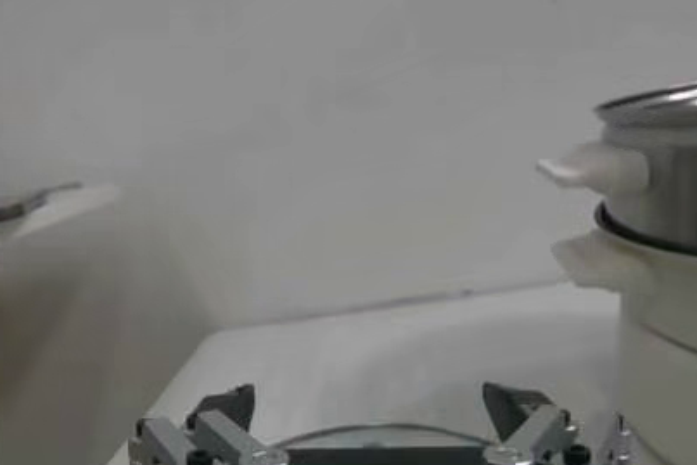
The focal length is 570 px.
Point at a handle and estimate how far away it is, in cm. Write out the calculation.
Location: (606, 168)
Edges: (550, 159), (649, 177)
Apparent size = √((649 - 550)² + (177 - 159)²) = 101 px
True size ≈ 5.8 cm
Distance from the camera = focal length × true size / apparent size = 570 × 5.8 / 101 = 32.7 cm
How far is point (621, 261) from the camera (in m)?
0.316
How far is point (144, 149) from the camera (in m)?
0.697
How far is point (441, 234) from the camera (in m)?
0.699
